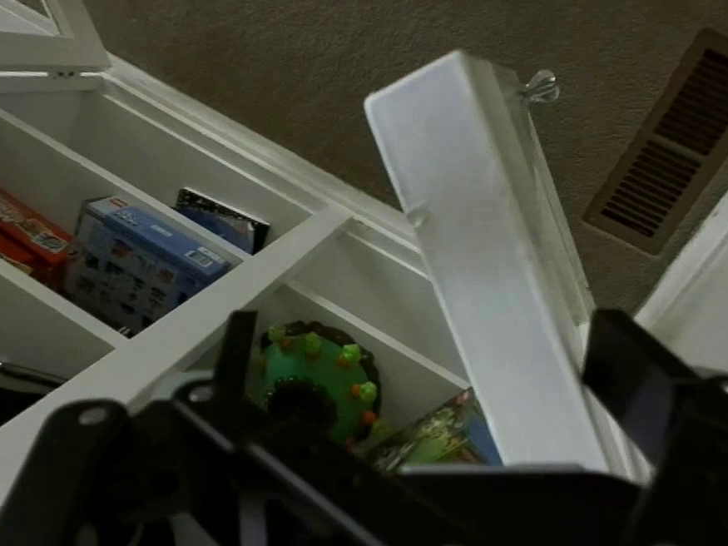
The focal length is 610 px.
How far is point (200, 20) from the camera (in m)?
1.143
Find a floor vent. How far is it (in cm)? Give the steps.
Pixel: (685, 141)
Opposite edges: (647, 115), (721, 166)
Apparent span = √((721 - 647)² + (166 - 115)²) = 90 px
Real span ≈ 13.8 cm
Distance from the camera = focal length × real span / apparent span = 610 × 13.8 / 90 = 93.5 cm
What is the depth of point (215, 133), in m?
1.118
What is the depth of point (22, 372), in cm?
58.4
